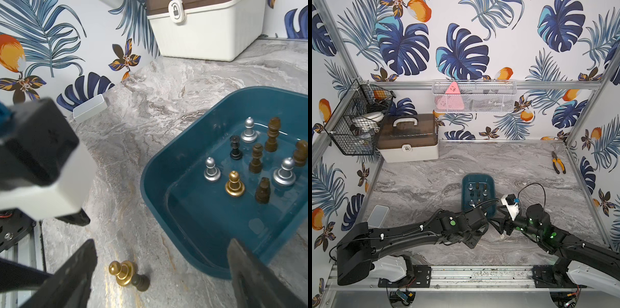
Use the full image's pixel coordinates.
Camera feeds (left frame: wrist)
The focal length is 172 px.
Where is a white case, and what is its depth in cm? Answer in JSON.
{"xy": [205, 35], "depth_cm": 47.6}
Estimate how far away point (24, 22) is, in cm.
48.5
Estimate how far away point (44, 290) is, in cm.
6.1
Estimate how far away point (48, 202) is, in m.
0.075
